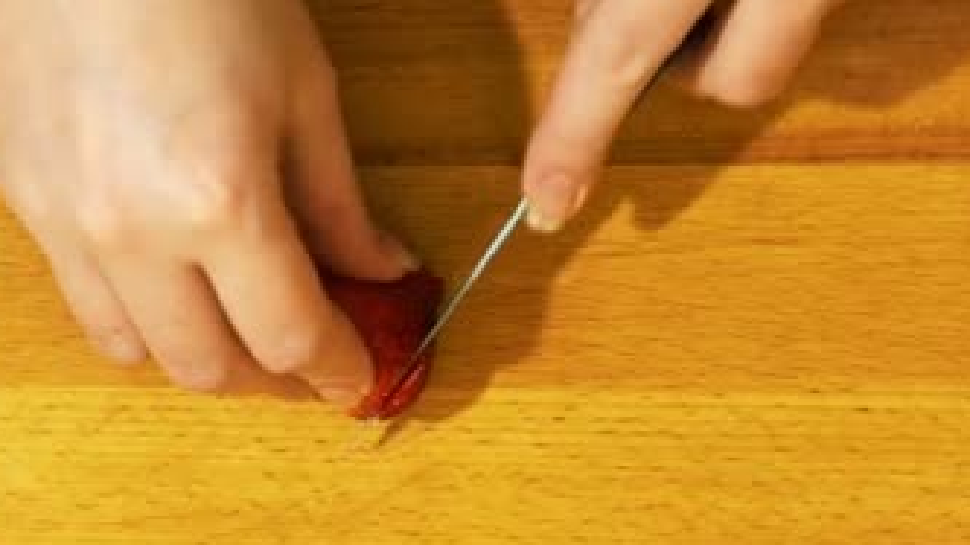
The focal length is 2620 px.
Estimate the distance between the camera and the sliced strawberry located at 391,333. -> It's about 57.7 cm away.
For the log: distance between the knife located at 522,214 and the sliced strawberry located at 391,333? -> approx 4.2 cm
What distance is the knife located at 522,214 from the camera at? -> 59.1 cm.
